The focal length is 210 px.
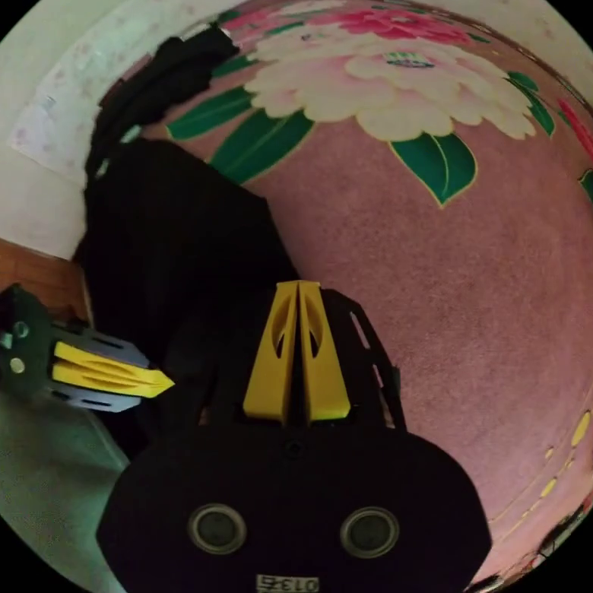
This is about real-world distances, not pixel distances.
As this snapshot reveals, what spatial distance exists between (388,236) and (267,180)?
180 millimetres

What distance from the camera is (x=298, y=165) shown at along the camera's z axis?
0.266 metres

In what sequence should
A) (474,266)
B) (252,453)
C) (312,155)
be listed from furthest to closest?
(312,155)
(474,266)
(252,453)

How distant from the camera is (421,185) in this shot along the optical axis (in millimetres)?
221

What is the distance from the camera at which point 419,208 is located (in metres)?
0.218

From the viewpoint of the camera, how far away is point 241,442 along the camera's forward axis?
0.047m

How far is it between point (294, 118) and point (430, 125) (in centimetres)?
22.7

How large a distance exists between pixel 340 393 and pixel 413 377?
17.6cm

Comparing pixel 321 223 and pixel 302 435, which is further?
pixel 321 223

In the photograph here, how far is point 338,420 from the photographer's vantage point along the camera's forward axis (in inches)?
2.40

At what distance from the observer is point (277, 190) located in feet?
0.874

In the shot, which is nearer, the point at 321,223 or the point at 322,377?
the point at 322,377

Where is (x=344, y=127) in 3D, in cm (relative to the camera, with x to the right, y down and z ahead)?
(7.5, -25.8, 26.1)

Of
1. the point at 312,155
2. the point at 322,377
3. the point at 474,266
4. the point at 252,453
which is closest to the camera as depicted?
the point at 252,453

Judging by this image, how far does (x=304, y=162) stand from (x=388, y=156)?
0.119m

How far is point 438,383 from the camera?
187mm

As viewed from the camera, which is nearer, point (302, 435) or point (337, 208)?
point (302, 435)

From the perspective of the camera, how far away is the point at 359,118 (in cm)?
25.8

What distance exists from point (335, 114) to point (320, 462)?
0.411 m

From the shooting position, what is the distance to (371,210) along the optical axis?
0.762 ft

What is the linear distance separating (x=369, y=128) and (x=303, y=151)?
4.41 inches

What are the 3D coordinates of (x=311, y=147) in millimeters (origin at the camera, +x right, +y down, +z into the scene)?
(23, -219, 267)

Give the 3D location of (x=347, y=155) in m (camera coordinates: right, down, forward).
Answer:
(0.071, -0.194, 0.252)
